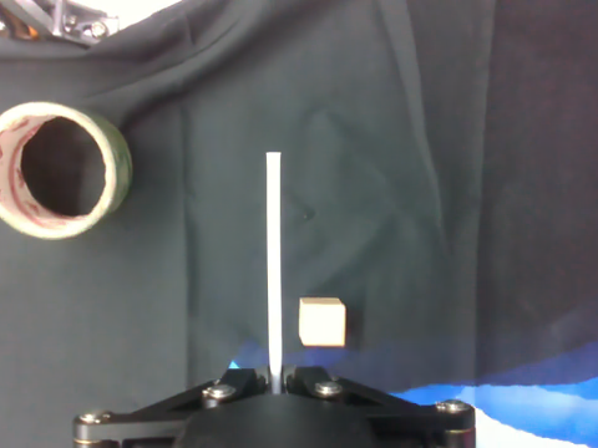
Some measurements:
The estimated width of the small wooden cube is 3.4 centimetres.
